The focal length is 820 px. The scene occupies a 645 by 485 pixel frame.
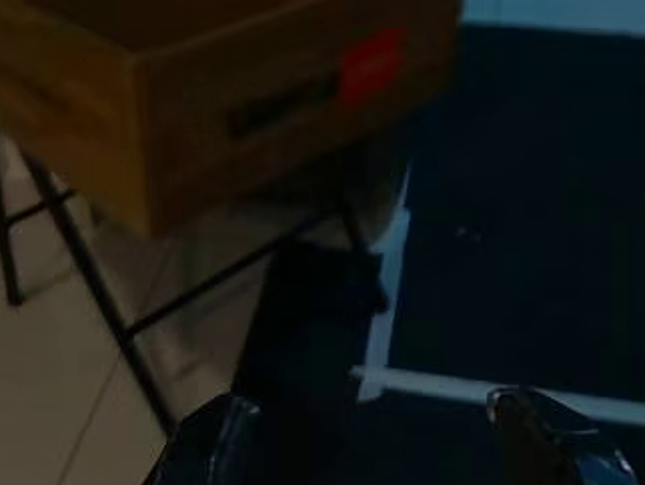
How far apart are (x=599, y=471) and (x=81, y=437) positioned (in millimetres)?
1034

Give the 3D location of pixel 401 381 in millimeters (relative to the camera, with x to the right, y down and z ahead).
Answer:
(106, 186, 1093)

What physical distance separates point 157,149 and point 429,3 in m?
0.342

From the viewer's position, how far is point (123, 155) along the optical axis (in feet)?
2.267

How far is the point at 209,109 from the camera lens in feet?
2.293

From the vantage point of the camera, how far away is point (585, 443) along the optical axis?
0.085 meters

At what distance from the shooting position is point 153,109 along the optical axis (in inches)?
25.79

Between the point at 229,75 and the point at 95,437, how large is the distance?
55.4cm

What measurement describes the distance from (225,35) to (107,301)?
38.2cm

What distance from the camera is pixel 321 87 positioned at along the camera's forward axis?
792mm

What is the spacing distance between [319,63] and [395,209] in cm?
64.4

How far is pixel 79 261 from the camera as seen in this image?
3.012 feet

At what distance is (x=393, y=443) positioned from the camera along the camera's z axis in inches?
39.86

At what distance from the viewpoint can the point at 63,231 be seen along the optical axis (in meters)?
0.917

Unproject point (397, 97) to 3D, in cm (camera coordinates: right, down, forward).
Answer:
(8.0, -15.3, 89.2)

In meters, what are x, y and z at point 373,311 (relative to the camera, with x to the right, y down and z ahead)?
(0.074, 0.101, 1.201)

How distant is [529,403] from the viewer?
0.319 ft
